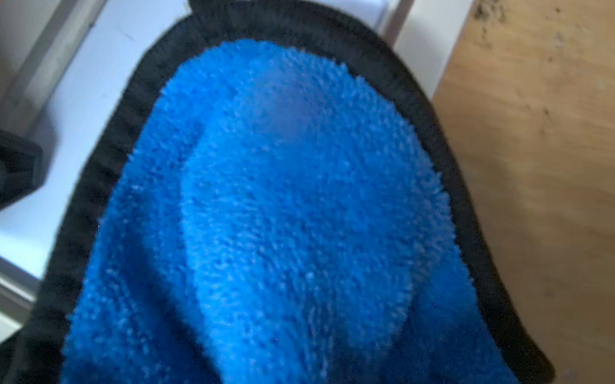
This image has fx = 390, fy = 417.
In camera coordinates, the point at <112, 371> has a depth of 7 cm.
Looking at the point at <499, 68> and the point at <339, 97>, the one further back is the point at <499, 68>.
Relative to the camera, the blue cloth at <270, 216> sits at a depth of 7 cm.
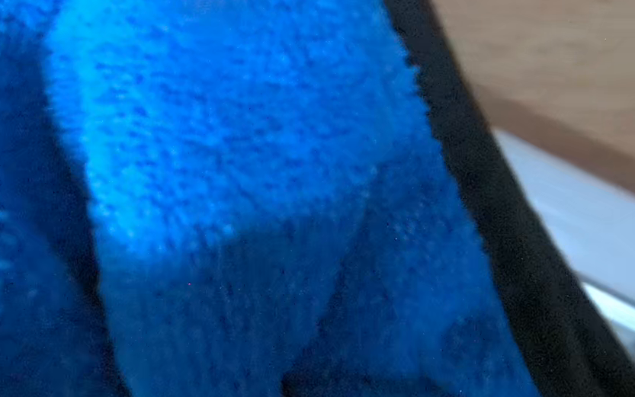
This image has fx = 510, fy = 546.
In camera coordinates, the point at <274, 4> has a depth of 7 cm.
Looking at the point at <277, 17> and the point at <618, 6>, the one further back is the point at <618, 6>.
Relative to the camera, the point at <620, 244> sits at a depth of 12 cm.
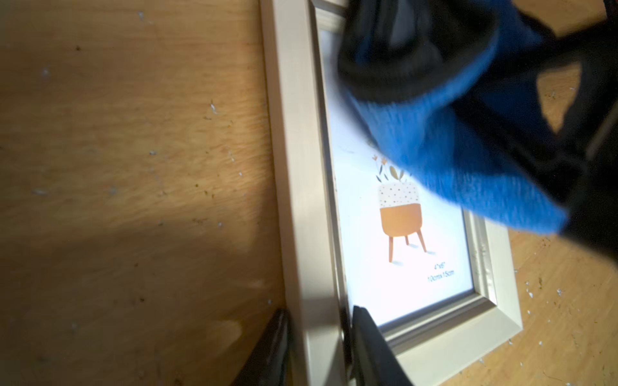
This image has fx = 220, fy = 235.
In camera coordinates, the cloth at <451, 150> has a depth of 11 cm.
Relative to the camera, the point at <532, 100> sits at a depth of 10 cm.
